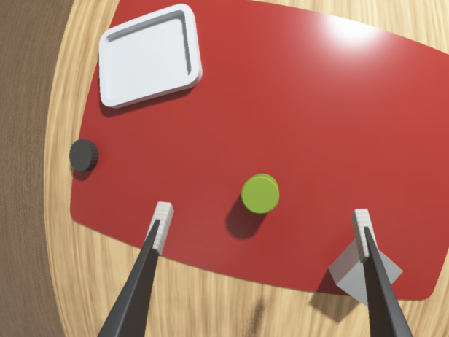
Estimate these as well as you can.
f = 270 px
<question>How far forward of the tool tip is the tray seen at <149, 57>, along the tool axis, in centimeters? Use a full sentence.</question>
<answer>The along-axis distance from the fingertips to the tray works out to 16.6 centimeters.</answer>
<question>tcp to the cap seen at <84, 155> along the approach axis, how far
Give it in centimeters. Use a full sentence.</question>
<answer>The axial distance from the jaws to the cap seen at <84, 155> is 9.1 centimeters.</answer>
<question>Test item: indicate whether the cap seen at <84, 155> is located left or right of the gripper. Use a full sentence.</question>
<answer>To center on the cap seen at <84, 155>, the arm must translate left.</answer>
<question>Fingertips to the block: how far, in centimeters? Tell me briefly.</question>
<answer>Straight-line range from the fingertips to the block: 12.5 centimeters.</answer>
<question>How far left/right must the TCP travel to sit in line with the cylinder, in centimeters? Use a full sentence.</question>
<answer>The lateral offset of the cylinder from the gripper fingertips is 0.3 centimeters left.</answer>
